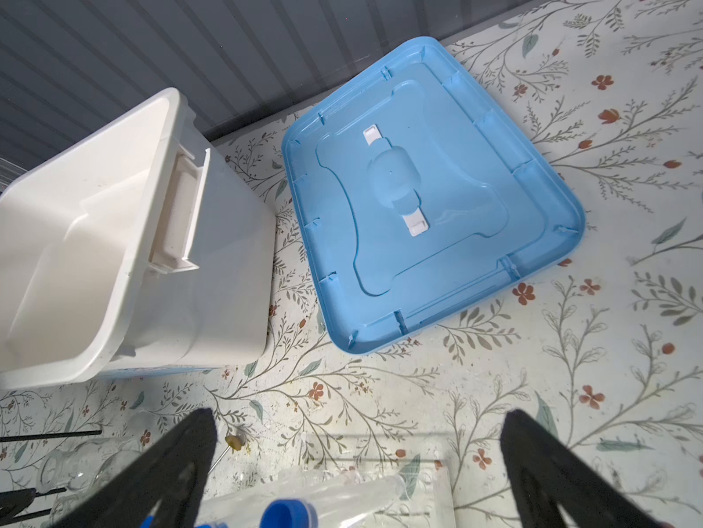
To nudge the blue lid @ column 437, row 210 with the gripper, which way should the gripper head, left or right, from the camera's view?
Right
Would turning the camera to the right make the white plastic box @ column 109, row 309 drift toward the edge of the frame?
Yes
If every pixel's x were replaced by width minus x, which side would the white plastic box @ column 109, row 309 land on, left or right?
Right
